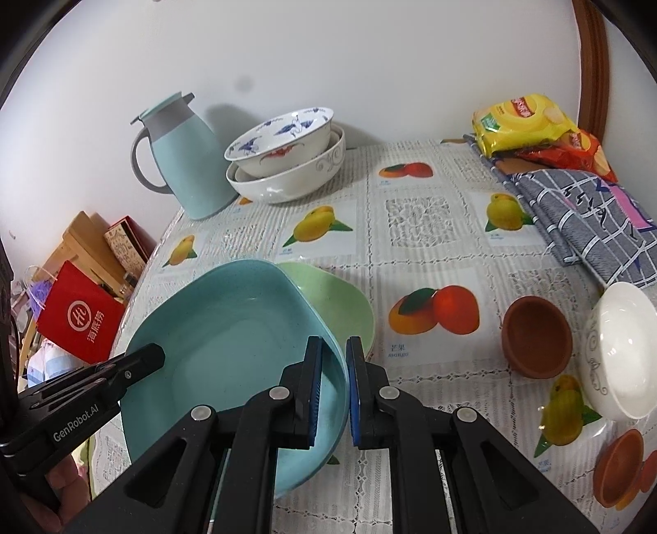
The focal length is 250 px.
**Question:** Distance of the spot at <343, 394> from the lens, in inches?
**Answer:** 3.9 inches

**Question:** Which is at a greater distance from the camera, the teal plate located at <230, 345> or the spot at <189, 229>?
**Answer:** the spot at <189, 229>

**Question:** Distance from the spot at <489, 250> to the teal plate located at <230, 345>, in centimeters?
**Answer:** 26.0 centimeters

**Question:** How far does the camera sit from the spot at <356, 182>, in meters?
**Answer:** 0.358 meters

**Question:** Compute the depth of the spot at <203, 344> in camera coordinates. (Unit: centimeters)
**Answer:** 15.7 centimeters

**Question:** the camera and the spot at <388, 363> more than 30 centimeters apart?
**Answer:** no

